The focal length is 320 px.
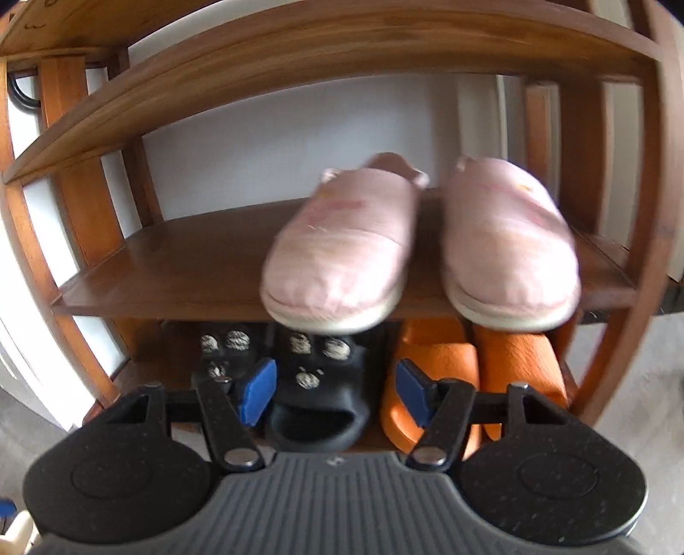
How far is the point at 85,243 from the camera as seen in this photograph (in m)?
0.397

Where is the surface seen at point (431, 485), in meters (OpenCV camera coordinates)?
(0.017, 0.035, 0.047)

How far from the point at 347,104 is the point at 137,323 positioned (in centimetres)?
53.5

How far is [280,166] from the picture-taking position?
17.89 inches

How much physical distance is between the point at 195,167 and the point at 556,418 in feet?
1.789

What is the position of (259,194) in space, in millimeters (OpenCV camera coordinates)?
(-126, -148, 479)

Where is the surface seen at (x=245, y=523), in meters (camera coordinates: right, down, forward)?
(-0.015, 0.037, 0.038)

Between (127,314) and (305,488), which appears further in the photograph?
(127,314)

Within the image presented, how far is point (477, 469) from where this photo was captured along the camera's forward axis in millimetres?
50

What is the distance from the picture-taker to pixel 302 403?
12.58 inches

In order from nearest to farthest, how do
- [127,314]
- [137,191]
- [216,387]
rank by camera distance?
1. [216,387]
2. [127,314]
3. [137,191]

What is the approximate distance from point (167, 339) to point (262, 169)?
38.0 cm

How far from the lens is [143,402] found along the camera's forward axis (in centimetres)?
7.4

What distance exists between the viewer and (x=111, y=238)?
46.4 cm

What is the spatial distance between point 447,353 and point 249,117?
425 millimetres

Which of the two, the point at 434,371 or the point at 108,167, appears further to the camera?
the point at 108,167

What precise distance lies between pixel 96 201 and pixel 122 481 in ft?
1.859

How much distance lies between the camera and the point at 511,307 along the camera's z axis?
183 millimetres

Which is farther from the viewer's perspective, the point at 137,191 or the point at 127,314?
the point at 137,191

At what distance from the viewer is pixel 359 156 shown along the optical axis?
0.438 metres

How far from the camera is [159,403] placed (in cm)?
7.2

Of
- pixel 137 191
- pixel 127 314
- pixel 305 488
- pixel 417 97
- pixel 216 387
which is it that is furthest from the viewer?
pixel 137 191
